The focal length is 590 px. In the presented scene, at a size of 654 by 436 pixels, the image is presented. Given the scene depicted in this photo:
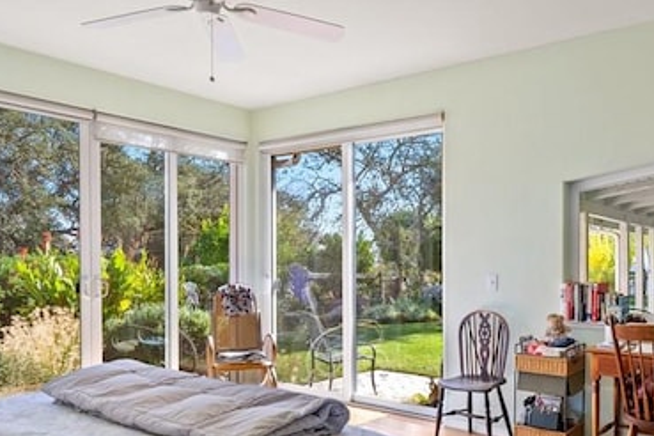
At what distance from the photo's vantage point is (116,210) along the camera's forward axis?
4.57 m

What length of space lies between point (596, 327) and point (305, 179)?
2.76 meters

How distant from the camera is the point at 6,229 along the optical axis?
13.1 feet

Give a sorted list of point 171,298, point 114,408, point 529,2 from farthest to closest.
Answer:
point 171,298 → point 529,2 → point 114,408

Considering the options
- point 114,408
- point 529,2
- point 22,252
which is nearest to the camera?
point 114,408

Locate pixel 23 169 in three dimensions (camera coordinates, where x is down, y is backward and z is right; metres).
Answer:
(-0.30, -4.12, -1.97)

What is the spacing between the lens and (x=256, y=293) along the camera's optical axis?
17.7 ft

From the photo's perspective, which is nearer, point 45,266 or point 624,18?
point 624,18

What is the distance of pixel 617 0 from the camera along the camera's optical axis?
3.08m

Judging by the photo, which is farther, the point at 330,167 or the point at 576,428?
the point at 330,167

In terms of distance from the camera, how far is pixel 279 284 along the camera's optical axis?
5375mm

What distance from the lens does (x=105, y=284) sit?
14.5ft

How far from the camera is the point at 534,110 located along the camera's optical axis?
12.4ft

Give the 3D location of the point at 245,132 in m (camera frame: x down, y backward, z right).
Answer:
(-0.75, -5.50, -0.71)

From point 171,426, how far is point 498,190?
2857mm

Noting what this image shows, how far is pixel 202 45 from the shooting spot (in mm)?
3911

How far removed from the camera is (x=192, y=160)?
16.9 ft

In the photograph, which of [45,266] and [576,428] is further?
[45,266]

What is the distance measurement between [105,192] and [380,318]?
7.45ft

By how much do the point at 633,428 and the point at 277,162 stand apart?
3684mm

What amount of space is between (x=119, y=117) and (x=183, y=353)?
6.18ft

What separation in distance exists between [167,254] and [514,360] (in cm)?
282

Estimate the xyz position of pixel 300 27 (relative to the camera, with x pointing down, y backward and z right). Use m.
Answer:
(-0.86, -2.82, -0.11)
